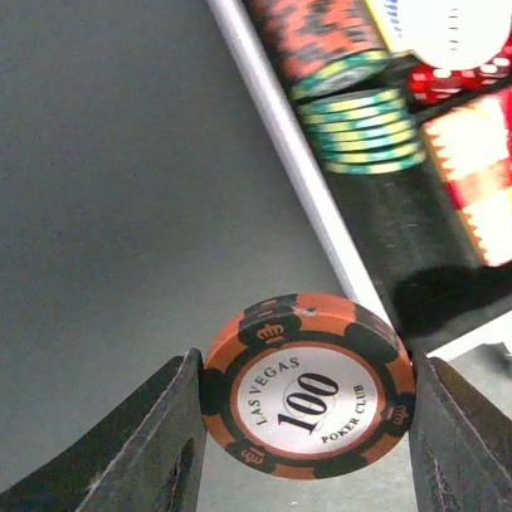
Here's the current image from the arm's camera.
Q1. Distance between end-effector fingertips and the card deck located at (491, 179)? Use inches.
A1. Approximately 5.6 inches

